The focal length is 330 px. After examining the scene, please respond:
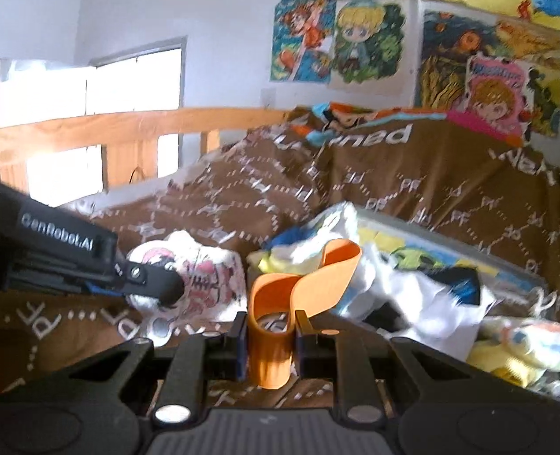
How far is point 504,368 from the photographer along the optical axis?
0.658 ft

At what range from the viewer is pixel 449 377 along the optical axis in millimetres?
68

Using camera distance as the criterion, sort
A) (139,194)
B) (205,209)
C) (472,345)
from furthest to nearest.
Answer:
(139,194) → (205,209) → (472,345)

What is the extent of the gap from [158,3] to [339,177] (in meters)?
1.547

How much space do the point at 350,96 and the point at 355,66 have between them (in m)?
0.114

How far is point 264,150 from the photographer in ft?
2.249

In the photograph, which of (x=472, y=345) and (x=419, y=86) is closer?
(x=472, y=345)

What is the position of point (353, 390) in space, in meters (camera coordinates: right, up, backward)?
(0.016, -0.035, -0.063)

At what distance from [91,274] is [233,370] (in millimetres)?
81

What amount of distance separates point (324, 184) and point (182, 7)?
1.353 meters

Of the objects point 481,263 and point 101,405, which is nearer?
point 101,405

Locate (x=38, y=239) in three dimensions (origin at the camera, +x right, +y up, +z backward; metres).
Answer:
(-0.088, -0.003, -0.096)

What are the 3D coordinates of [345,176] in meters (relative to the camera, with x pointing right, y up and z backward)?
(0.117, 0.091, -0.577)

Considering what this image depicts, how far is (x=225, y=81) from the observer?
4.278 ft

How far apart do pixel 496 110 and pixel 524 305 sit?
32.66 inches

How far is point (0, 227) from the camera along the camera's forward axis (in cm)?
8.4

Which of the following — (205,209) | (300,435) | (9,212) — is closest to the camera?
(300,435)

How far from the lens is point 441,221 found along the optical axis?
48.9 cm

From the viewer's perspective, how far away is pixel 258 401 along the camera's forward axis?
215 mm

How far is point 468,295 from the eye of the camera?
0.261 meters

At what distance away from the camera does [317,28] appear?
105.6 cm

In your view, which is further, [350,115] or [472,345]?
[350,115]

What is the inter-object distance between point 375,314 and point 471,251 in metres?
0.235
